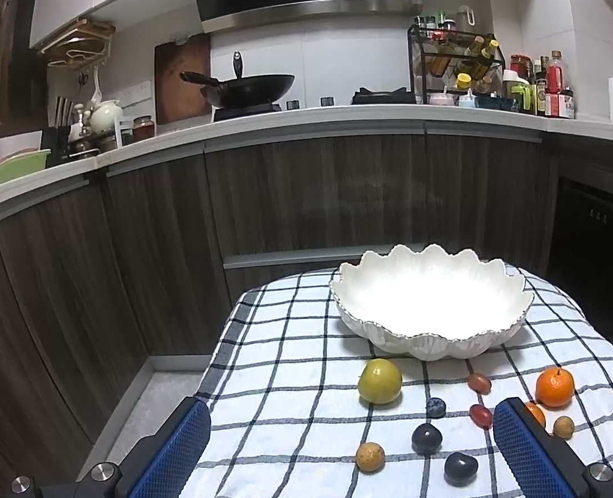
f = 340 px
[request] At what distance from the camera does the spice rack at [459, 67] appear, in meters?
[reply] 1.099 meters
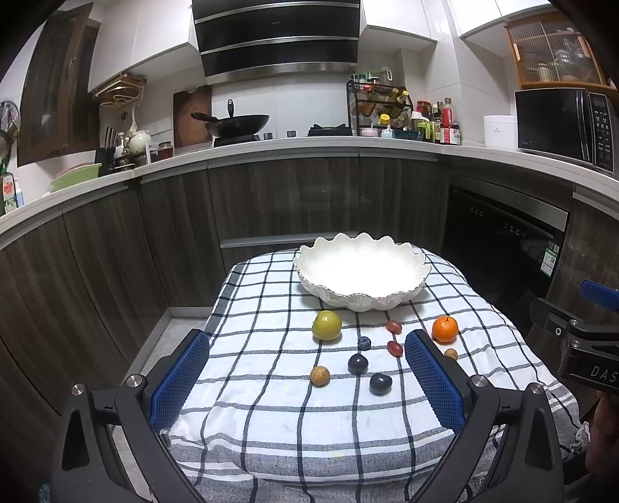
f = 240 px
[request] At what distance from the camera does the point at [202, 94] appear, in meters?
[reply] 1.083 meters
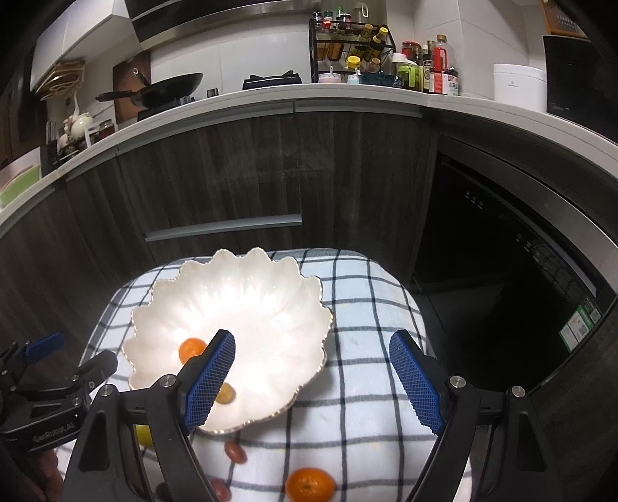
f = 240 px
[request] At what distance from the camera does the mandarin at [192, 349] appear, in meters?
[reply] 0.260 meters
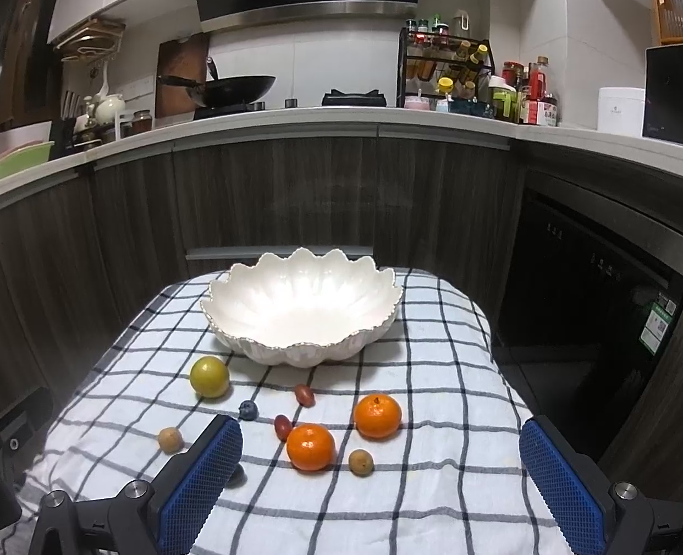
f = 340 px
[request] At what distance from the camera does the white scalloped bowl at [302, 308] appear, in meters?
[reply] 0.546 meters
